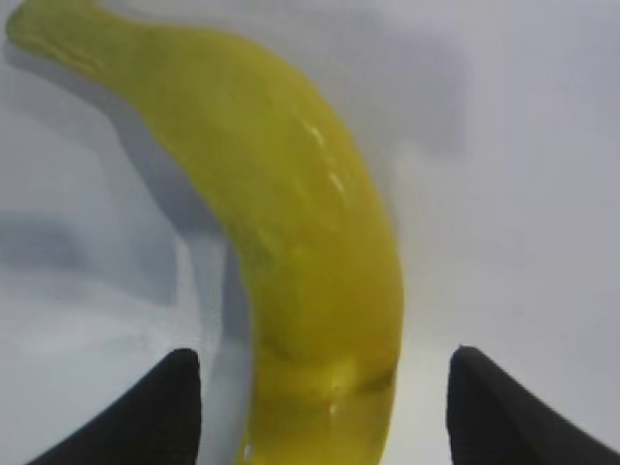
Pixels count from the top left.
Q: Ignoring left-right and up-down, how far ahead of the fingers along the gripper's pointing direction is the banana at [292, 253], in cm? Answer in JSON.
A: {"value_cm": 0.7}
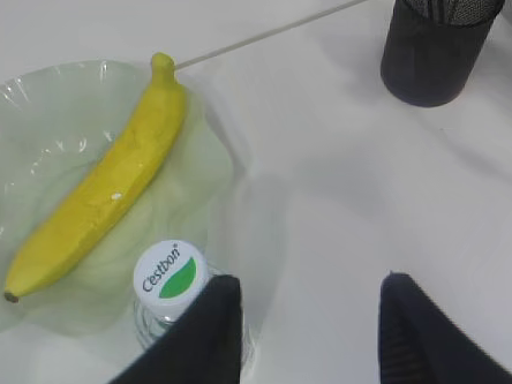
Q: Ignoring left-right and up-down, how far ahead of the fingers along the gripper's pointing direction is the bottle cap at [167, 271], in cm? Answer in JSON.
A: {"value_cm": 11.3}
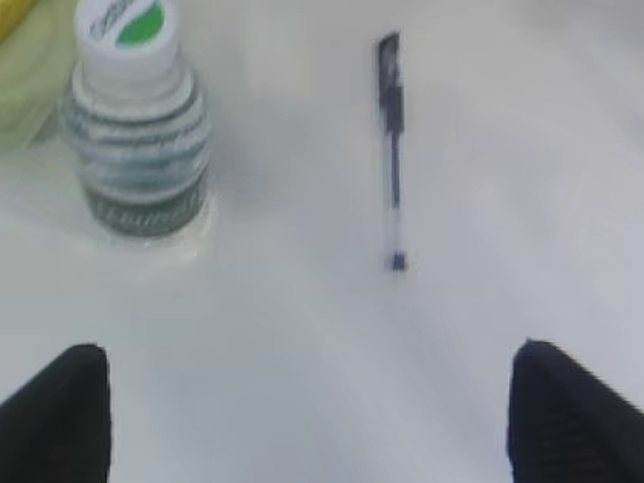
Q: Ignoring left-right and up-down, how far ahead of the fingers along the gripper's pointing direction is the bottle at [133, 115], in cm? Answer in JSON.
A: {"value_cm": 16.4}
